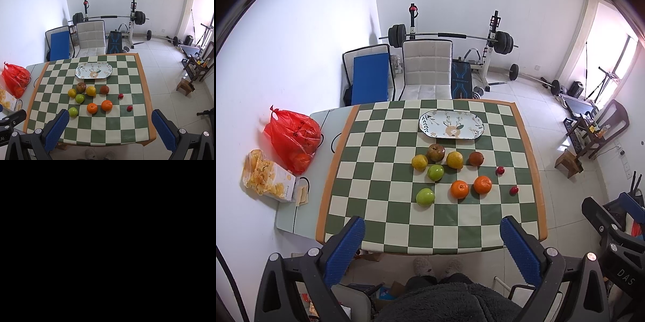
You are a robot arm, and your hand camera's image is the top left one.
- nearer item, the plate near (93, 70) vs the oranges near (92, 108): oranges
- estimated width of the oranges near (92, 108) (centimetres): 6.3
